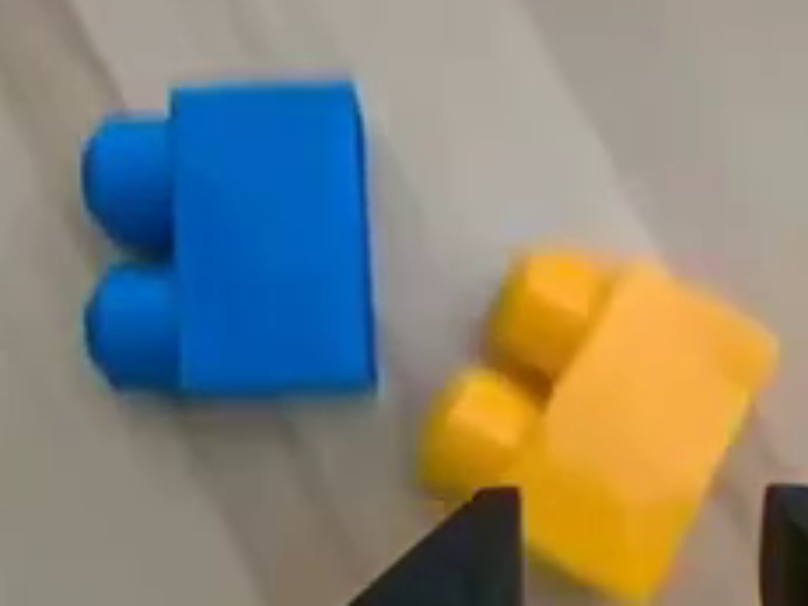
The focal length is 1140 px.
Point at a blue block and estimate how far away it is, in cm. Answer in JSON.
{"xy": [225, 187], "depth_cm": 23.1}
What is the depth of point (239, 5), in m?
0.268
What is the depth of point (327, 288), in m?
0.231
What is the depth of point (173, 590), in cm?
25.2
